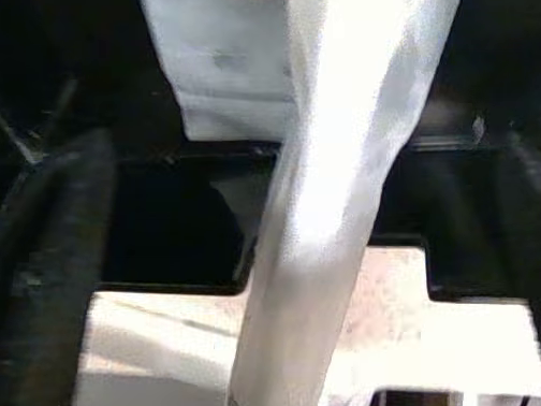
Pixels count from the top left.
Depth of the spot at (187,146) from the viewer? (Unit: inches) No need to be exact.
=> 7 inches
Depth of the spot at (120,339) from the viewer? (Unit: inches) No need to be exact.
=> 11 inches
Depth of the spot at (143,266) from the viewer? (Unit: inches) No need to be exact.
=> 7 inches
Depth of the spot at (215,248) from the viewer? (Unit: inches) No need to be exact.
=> 7 inches
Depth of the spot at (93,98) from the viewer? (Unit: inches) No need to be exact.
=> 7 inches
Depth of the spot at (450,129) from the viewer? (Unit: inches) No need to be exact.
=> 7 inches
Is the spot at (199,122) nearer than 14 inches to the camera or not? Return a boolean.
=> true
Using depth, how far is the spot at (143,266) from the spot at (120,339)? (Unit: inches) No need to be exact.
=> 5 inches
